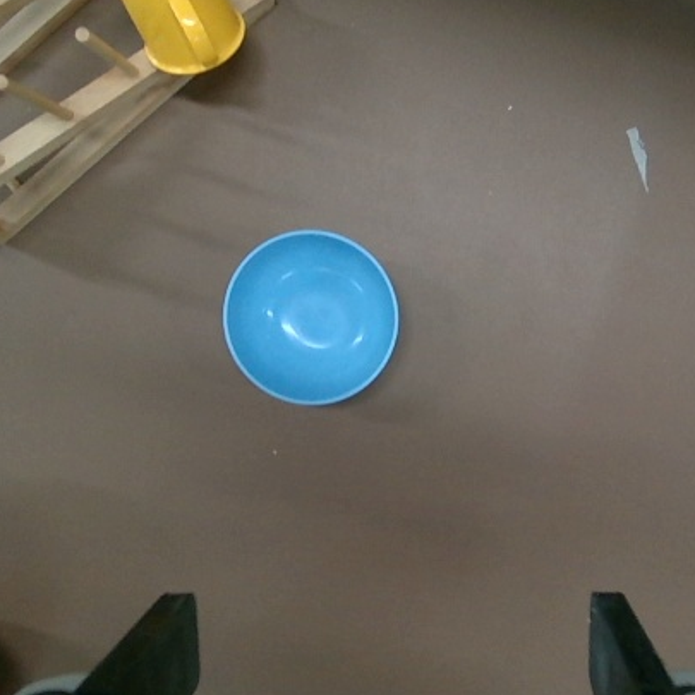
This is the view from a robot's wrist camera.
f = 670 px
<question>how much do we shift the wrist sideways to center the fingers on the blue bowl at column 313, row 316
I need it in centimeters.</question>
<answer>Left by 9.3 centimeters</answer>
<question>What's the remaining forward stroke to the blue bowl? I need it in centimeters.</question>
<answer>38.9 centimeters</answer>
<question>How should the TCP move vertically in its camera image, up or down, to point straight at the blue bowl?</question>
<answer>Up</answer>
